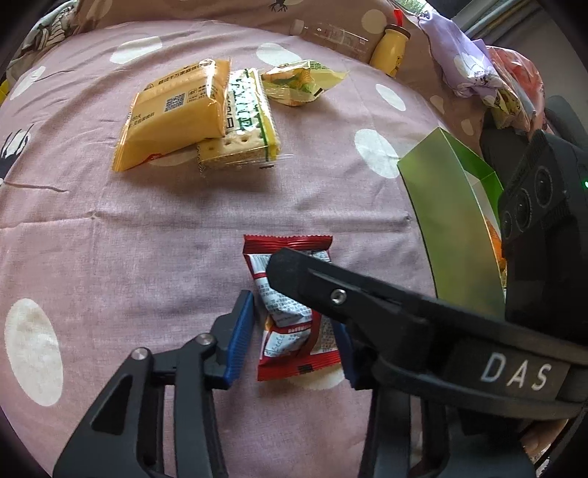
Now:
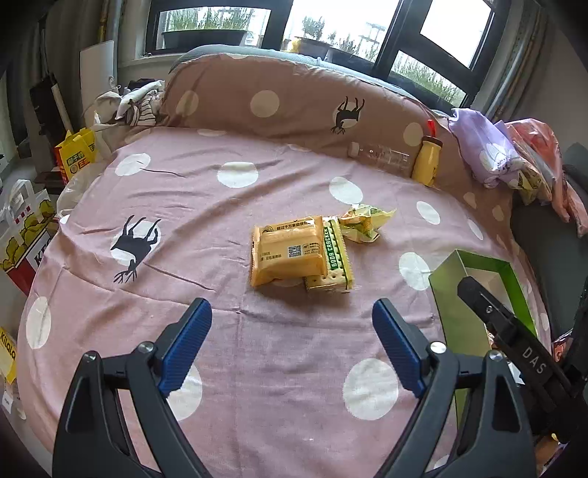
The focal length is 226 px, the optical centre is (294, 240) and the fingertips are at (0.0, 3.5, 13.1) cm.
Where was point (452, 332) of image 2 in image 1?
[436, 243]
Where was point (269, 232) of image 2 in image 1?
[147, 90]
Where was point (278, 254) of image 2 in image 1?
[151, 112]
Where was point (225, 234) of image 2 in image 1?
[99, 113]
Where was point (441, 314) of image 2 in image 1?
[419, 217]
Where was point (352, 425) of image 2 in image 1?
[294, 402]
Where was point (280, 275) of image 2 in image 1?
[157, 146]
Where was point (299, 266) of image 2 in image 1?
[182, 124]
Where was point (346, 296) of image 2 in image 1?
[268, 173]
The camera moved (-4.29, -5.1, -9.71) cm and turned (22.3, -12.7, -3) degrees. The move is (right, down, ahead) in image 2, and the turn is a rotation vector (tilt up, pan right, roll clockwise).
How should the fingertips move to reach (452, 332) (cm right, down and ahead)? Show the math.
Same point in image 1: (436, 243)
Lens distortion: too large to triangulate
Depth by eye ≈ 23.3 cm
Right of the camera ≈ 21.6 cm
Down from the camera ≈ 12.5 cm
From the fingertips = (right, down, depth) − fingertips = (21.6, 12.5, 23.3) − (0.0, 3.5, 13.1) = (21.6, 9.0, 10.2) cm
Would closing now pinch that exact spot? no
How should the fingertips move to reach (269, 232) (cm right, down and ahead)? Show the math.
Same point in image 1: (147, 90)
Lens distortion: too large to triangulate
Depth by eye ≈ 26.3 cm
Right of the camera = (x − centre x) × depth ÷ focal length = (269 − 294) × 26.3 ÷ 226 = -2.9 cm
Down from the camera = (y − centre y) × depth ÷ focal length = (232 − 240) × 26.3 ÷ 226 = -0.9 cm
From the fingertips = (right, down, depth) − fingertips = (-2.9, -0.9, 26.3) − (0.0, 3.5, 13.1) = (-2.9, -4.4, 13.2) cm
Would closing now pinch that exact spot? no
